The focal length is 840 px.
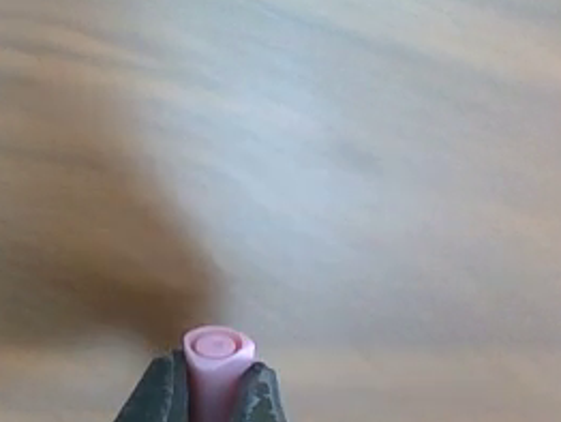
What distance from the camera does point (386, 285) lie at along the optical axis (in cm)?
17.1

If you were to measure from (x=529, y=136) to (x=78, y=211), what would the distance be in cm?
8.8

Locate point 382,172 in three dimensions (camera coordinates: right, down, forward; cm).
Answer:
(1.9, -0.7, 16.0)

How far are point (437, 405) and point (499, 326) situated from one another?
2.3cm

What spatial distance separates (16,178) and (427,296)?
86 millimetres

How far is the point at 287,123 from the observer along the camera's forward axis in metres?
0.151

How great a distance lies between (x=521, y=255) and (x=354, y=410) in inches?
1.93

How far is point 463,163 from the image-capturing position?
0.539 feet

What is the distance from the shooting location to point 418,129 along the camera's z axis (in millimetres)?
159

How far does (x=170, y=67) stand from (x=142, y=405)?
0.056m

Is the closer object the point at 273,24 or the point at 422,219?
the point at 273,24

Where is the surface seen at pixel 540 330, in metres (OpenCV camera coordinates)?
(0.058, 0.027, 0.188)

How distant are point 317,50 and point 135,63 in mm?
32

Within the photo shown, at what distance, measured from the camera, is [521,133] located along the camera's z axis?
0.165 m

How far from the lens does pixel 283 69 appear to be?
146 mm

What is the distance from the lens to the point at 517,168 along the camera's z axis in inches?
6.62

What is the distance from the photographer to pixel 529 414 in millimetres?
198

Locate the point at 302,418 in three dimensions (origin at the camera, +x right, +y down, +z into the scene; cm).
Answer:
(0.5, 4.5, 17.9)

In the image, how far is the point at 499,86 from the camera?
0.160 meters

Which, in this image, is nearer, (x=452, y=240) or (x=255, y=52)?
(x=255, y=52)

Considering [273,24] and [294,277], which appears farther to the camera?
[294,277]
